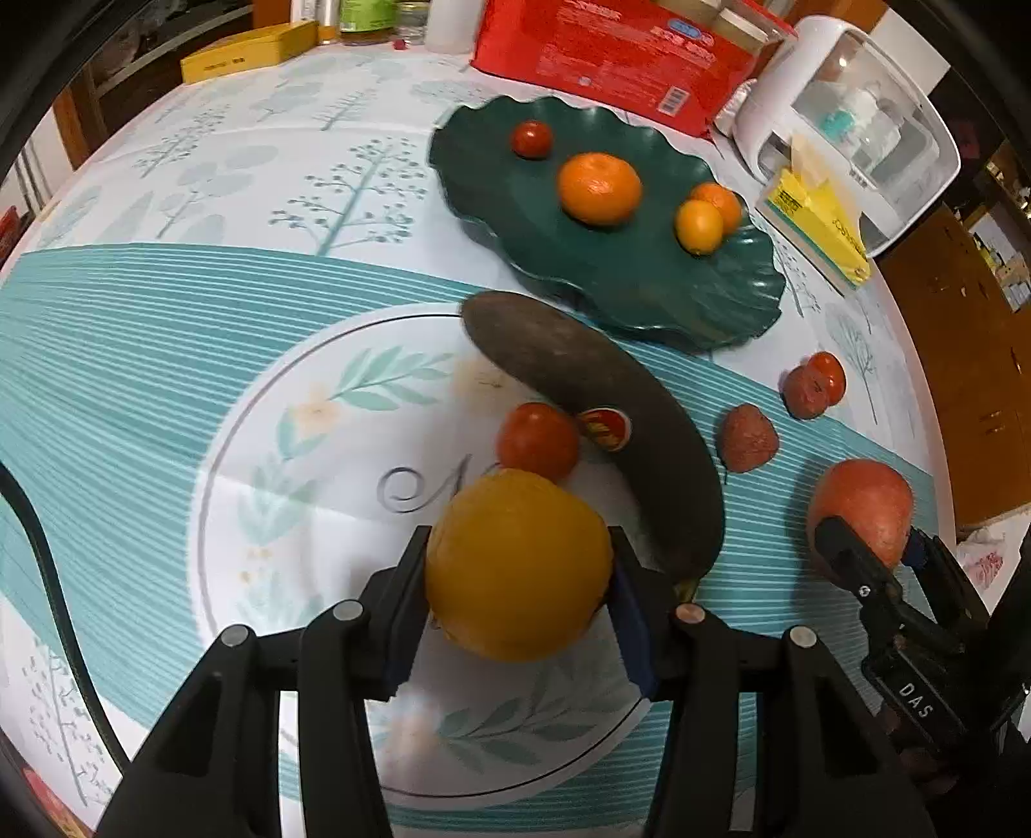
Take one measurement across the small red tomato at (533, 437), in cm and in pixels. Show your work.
Physical size: about 2.7 cm
Endpoints: (501, 428), (578, 451)
Size in pixels = sqrt((578 - 501)^2 + (451 - 428)^2) = 80 px
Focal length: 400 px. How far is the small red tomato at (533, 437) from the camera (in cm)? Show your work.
Depth = focal length * physical size / size in pixels = 400 * 2.7 / 80 = 13.5 cm
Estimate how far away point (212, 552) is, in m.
0.109
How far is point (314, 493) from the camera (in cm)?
12.6
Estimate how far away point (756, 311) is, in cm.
19.2
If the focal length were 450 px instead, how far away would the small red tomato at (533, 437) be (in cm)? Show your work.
Depth = focal length * physical size / size in pixels = 450 * 2.7 / 80 = 15.2 cm
